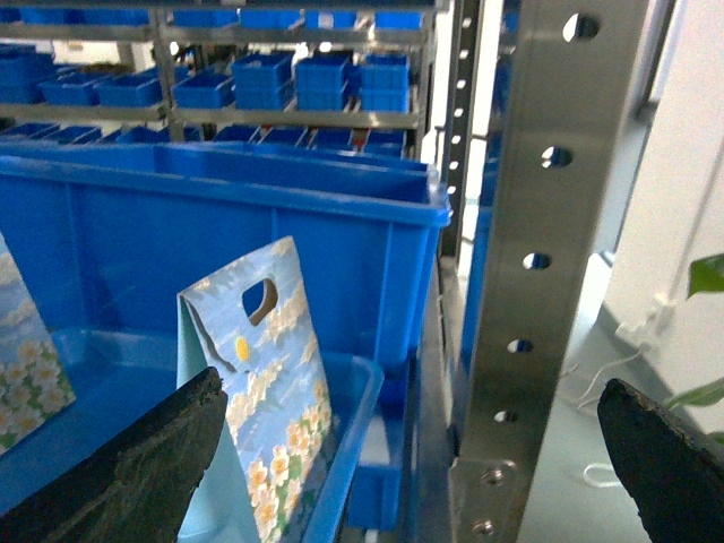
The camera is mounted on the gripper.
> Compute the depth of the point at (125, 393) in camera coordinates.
The depth is 376 mm.
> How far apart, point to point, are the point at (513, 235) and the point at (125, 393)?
approx 339 mm
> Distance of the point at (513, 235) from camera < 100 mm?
no
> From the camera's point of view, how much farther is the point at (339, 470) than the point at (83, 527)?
Approximately 197 mm.
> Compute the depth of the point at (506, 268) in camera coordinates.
The depth is 213 mm.
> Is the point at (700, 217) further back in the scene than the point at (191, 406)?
yes
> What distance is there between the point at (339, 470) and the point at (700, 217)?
My estimate is 1328 mm.
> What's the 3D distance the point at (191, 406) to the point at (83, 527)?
About 26 mm apart.
